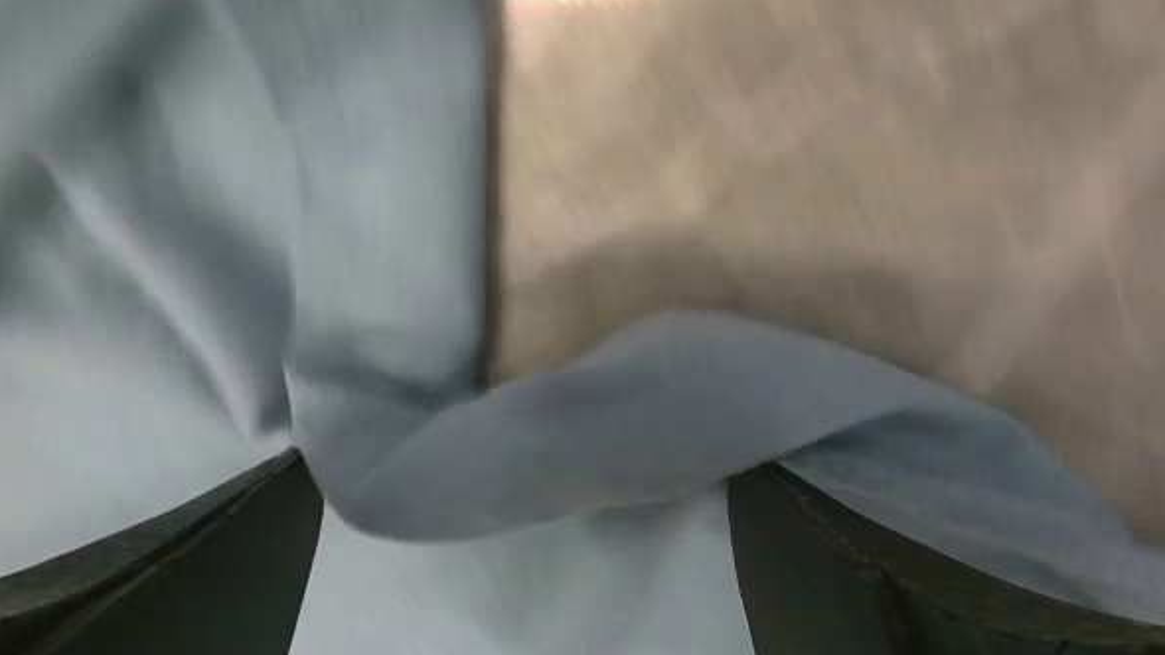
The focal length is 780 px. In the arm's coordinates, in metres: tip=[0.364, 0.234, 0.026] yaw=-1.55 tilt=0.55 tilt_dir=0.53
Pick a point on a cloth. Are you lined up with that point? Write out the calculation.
Cloth: pixel (192, 117)
Where the gripper would land: (521, 465)
Offset right in the picture ≈ -0.072 m
Offset up in the picture ≈ 0.062 m
Picture right, in the arm's axes = (cos(yaw), sin(yaw)) = (cos(-1.55), sin(-1.55)) = (0.021, -1.000)
Picture up, in the arm's axes = (-sin(yaw), cos(yaw)) = (1.000, 0.021)
Move = offset right * picture right + offset up * picture up = -0.072 * (0.021, -1.000) + 0.062 * (1.000, 0.021) = (0.060, 0.073) m
New position = tip + move = (0.364, 0.234) + (0.060, 0.073) = (0.424, 0.307) m
Length of the move = sqrt(0.060^2 + 0.073^2) = 0.094 m
Lined up (within 0.02 m)? 0.094 >= 0.02, so no
